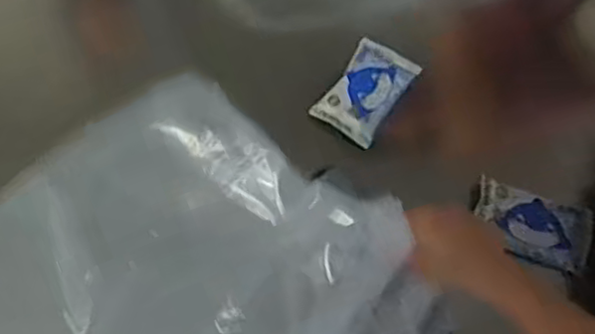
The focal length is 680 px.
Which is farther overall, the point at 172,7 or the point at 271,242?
the point at 172,7

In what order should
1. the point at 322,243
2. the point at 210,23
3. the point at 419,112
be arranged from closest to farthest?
the point at 322,243, the point at 210,23, the point at 419,112

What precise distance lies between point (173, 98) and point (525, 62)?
984mm

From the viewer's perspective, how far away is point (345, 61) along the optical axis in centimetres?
95.9

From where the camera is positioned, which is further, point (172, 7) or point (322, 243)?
point (172, 7)

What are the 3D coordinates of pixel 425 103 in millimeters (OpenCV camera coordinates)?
(281, -143, 1572)

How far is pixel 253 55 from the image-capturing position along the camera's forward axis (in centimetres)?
100.6

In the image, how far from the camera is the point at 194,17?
3.350ft

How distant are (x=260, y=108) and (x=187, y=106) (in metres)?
0.324

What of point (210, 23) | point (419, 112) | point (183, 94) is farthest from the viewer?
point (419, 112)

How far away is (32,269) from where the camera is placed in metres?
0.682

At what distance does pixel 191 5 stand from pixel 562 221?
1.952 feet

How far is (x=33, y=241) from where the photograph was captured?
668 millimetres

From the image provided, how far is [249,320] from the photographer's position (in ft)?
1.978

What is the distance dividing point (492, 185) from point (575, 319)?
0.321 m

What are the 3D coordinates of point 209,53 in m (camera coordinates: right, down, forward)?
(-0.137, -0.174, 1.021)

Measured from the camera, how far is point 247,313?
1.999ft

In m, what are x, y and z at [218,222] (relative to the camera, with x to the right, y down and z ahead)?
(-0.088, 0.060, 0.729)

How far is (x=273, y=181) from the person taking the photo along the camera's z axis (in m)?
0.686

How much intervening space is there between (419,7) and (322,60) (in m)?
0.235

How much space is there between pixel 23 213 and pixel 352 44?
51.8 cm

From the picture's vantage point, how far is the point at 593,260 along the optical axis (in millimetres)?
910
